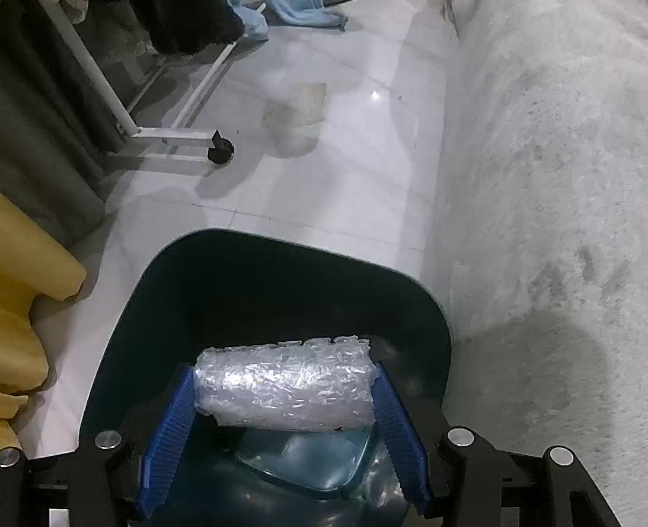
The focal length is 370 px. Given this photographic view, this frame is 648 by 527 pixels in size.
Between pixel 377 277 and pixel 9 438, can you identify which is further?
pixel 9 438

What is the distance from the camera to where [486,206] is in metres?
0.191

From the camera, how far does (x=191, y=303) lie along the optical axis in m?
0.306

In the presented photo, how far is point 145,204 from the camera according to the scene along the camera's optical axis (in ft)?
2.085

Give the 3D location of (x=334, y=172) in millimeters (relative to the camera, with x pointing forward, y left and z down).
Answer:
(626, -20, -159)

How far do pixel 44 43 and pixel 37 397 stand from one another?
65.1cm

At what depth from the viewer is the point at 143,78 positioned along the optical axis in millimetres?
737

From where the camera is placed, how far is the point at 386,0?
0.907m

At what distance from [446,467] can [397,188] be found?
0.569 m

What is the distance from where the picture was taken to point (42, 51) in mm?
414

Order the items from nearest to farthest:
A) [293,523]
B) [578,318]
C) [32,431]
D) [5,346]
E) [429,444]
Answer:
[429,444] → [578,318] → [293,523] → [5,346] → [32,431]

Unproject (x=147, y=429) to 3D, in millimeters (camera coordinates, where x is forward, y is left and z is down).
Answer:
(74, 42, 41)

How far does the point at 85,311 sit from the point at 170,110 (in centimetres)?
49.2

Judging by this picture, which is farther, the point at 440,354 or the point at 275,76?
the point at 275,76

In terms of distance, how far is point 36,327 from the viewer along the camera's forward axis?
1.796ft

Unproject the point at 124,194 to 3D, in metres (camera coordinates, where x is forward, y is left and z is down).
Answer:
(0.653, 0.403, -0.143)

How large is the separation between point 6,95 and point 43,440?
0.594m

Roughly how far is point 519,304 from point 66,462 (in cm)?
15.6

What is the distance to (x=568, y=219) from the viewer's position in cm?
11.5

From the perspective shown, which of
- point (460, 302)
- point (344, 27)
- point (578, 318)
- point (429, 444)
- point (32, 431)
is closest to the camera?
point (429, 444)

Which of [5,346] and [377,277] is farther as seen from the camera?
[5,346]

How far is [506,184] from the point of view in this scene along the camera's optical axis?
6.63 inches

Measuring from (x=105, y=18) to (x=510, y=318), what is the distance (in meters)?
0.706
